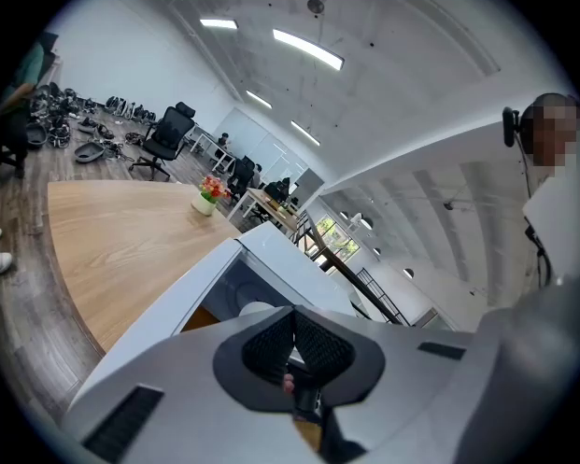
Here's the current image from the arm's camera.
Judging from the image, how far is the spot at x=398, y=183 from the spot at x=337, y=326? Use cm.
Close to 451.6 cm.
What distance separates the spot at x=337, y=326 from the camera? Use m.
It's roughly 0.072 m from the lens.
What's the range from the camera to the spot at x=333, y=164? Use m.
I'd estimate 4.766 m.
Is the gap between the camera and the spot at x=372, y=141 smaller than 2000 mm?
no
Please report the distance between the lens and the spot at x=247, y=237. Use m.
Looks like 0.299 m.
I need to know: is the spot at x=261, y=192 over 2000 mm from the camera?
yes
